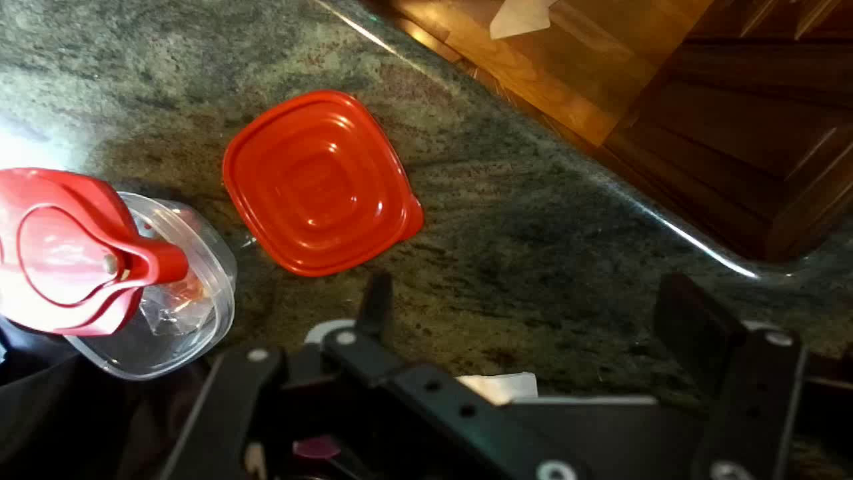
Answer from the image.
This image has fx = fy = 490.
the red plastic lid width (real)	16 cm
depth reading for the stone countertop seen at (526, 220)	44 cm
